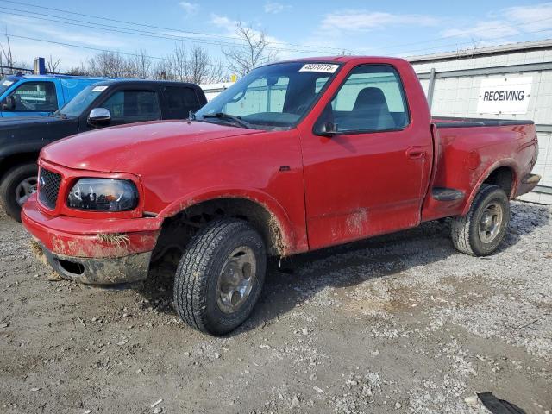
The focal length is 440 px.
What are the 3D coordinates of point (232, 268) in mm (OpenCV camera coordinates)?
(-315, 445, 3160)

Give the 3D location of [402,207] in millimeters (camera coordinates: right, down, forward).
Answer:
(1172, 4, 4059)

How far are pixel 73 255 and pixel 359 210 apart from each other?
7.31 feet

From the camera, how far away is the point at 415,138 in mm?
4012

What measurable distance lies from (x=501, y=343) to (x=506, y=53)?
738 centimetres

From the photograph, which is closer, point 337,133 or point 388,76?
point 337,133

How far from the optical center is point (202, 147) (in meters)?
2.90

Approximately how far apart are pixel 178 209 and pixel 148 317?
116 cm

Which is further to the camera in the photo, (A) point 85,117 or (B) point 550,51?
(B) point 550,51

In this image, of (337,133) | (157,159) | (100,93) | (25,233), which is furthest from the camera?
(100,93)

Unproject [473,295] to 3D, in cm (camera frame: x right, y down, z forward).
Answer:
(183, 82, 406)

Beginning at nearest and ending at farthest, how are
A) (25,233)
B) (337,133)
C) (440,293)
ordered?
(337,133) < (440,293) < (25,233)

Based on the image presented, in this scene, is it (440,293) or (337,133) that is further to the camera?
(440,293)

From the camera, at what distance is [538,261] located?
5.02m

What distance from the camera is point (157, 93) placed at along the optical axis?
689 cm

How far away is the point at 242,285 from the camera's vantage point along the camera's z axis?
325cm

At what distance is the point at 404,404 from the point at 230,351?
117cm

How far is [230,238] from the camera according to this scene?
3000 millimetres

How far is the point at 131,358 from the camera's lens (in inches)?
115

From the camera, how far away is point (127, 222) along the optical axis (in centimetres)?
264

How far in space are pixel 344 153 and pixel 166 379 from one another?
6.85 feet

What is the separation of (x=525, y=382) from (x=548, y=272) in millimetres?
2343

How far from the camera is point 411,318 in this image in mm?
3574
